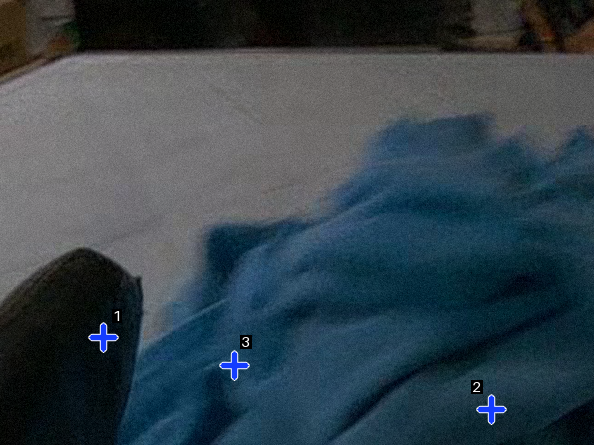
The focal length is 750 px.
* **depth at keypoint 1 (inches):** 3
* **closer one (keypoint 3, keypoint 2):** keypoint 2
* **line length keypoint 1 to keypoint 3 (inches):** 5
